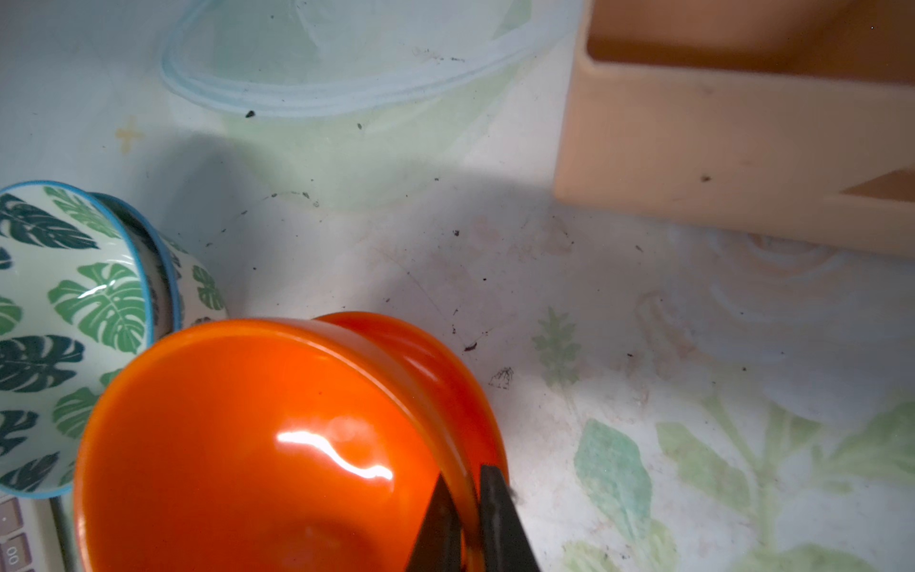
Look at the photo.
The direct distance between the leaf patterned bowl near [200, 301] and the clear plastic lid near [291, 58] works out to 14.6 cm.
